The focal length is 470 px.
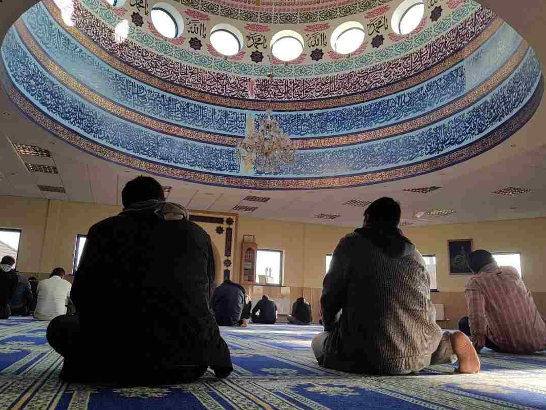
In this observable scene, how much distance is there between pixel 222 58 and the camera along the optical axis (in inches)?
332

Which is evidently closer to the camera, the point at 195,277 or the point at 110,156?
the point at 195,277

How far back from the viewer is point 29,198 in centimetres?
1011

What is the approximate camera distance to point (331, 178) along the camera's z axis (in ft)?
28.2

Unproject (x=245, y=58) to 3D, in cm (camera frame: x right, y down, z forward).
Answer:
(-49, -267, 846)

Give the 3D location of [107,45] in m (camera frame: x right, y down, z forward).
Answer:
(-2.65, -2.54, 7.41)

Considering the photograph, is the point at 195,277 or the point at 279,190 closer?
the point at 195,277

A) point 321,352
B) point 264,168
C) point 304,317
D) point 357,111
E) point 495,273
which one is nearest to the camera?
point 321,352

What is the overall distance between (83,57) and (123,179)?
2.23 m

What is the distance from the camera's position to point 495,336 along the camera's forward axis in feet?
11.7

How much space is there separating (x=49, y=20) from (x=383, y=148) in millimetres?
5530

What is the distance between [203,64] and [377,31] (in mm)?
3093

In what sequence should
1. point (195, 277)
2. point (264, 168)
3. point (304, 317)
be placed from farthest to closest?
point (304, 317), point (264, 168), point (195, 277)

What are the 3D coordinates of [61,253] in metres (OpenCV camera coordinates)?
(-4.61, 1.05, 10.08)

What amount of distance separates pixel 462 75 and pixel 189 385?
21.8ft

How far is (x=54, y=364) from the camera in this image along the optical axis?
2.25 metres

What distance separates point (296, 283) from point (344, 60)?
18.9 feet

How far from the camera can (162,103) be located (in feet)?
26.8

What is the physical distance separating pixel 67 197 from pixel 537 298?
34.2ft

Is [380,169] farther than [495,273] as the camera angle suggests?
Yes

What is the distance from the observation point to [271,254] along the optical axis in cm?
1180

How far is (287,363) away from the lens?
8.60 ft

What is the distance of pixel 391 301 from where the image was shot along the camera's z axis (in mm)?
2118
